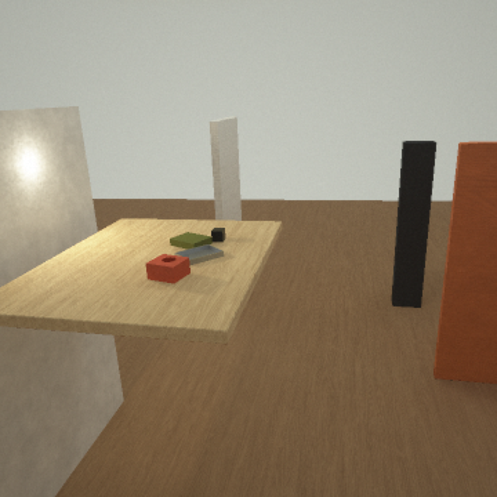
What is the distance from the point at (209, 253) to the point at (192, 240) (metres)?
0.080
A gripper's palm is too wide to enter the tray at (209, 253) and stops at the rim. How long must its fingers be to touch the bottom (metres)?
0.013
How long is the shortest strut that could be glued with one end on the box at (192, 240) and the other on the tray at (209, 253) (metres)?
0.013
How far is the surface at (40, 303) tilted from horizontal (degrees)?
0
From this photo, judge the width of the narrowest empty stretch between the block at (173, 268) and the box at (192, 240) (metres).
0.149
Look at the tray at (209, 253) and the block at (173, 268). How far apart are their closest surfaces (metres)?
0.043
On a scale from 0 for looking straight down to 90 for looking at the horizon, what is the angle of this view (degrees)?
71
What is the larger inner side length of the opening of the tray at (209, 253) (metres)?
0.105
